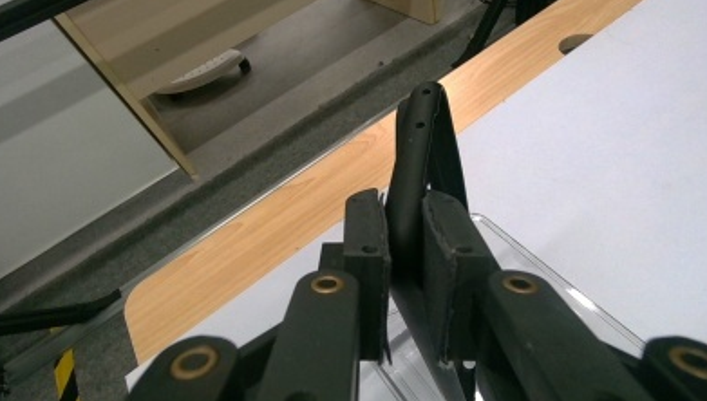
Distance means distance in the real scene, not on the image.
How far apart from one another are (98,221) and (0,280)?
1.035 ft

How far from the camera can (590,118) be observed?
1.133 feet

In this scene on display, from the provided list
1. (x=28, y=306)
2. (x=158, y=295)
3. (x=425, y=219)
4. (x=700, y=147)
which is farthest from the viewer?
(x=28, y=306)

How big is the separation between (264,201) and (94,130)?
995mm

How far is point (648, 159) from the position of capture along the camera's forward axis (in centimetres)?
30.5

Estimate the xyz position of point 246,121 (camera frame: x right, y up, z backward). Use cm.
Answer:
(-41.9, 31.0, -154.8)

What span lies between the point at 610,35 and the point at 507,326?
46.6 centimetres

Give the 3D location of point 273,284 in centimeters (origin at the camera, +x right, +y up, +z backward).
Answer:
(-6.4, -6.8, -31.7)

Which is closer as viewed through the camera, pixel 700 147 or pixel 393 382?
pixel 393 382

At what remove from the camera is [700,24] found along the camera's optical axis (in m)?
0.384

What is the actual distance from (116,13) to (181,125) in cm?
64.4

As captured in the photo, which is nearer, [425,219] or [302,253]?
[425,219]

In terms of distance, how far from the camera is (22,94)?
3.226 feet

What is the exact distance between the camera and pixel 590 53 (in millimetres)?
396

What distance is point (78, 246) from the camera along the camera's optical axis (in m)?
1.292

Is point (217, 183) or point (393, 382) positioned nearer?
point (393, 382)

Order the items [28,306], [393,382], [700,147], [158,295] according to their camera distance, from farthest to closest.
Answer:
[28,306]
[158,295]
[700,147]
[393,382]

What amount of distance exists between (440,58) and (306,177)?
128.3cm

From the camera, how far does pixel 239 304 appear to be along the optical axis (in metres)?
0.313

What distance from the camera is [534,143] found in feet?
1.125

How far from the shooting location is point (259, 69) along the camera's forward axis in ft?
5.791

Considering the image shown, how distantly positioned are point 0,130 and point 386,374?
3.995 ft

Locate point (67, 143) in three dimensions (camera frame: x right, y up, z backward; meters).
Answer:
(-0.804, 0.160, -1.106)
